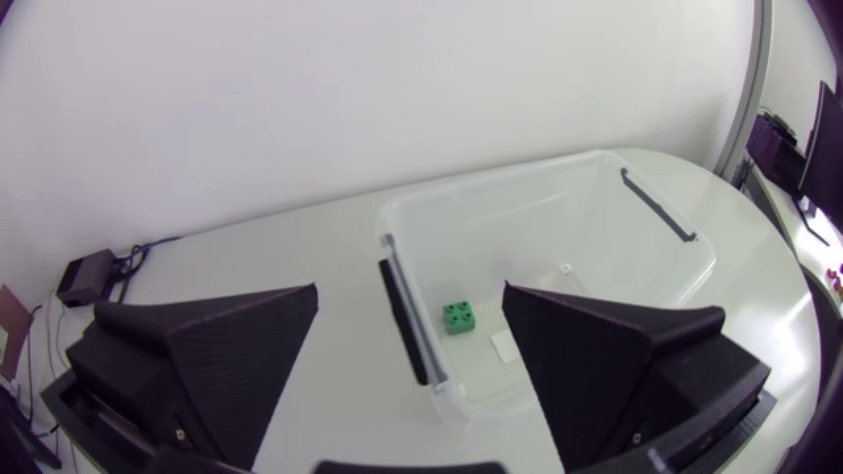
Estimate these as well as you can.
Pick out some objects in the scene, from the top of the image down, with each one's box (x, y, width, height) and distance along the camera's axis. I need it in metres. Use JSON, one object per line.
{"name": "clear plastic bin", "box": [379, 151, 336, 274], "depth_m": 0.339}
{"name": "green toy block", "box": [443, 302, 33, 34], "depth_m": 0.330}

